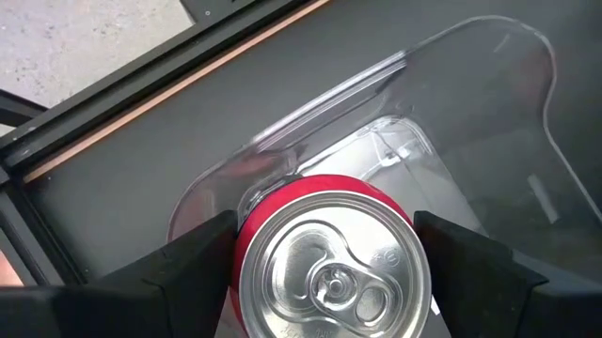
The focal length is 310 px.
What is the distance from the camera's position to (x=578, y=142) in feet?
0.746

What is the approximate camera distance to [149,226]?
197mm

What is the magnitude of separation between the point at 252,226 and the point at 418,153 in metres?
0.164

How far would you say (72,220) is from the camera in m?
0.193

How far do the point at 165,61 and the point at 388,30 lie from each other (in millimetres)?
156

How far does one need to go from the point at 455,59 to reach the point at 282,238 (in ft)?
0.689

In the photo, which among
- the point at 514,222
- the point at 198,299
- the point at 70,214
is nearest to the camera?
the point at 198,299

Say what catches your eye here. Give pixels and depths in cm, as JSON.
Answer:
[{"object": "red can", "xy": [327, 266], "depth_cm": 8.2}, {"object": "tray wall", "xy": [470, 56], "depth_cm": 22.4}]

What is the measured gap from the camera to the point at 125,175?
19.9 centimetres

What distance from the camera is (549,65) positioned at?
230 mm

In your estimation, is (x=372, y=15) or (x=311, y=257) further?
(x=372, y=15)

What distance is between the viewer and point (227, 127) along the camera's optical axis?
206 mm

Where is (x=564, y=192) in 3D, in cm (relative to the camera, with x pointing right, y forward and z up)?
(19.4, 22.3, -1.5)

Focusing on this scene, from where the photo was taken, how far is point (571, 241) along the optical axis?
221mm

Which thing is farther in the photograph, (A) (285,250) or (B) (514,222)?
(B) (514,222)

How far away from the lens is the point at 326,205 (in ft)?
0.276

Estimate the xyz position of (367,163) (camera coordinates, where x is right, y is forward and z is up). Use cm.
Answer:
(4.5, 21.5, 0.6)

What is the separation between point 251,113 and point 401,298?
0.521ft
